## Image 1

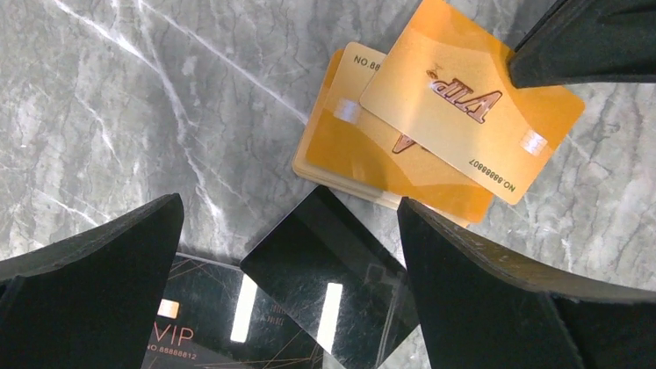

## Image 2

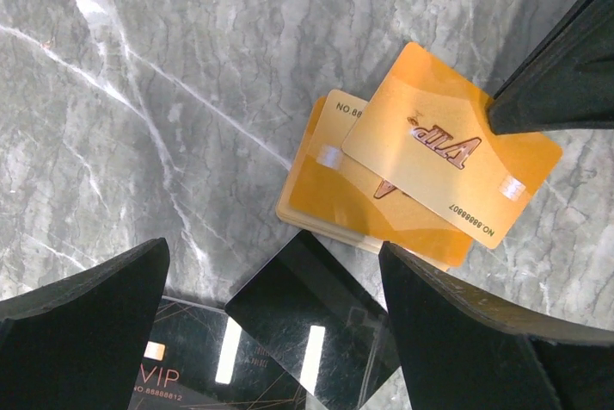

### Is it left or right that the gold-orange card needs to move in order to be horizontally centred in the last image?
left

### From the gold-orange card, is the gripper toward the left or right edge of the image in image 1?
left

